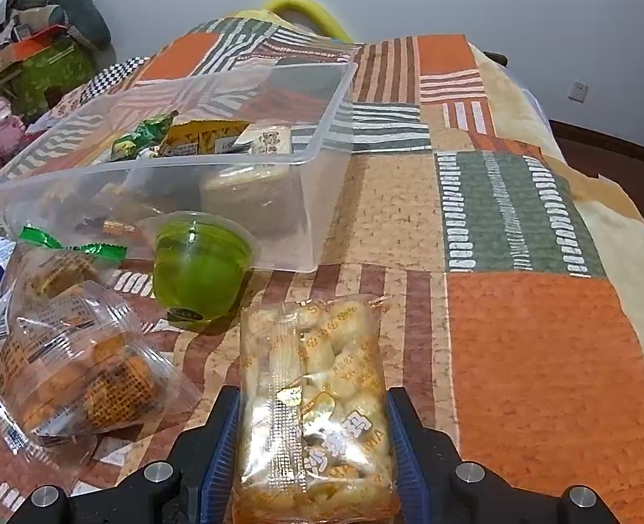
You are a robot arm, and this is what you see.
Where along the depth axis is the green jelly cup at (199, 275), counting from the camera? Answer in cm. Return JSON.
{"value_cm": 17.2}
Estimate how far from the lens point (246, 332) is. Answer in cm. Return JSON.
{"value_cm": 12.7}
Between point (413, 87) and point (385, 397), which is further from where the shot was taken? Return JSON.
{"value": "point (413, 87)"}
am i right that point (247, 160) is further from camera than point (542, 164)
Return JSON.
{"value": false}
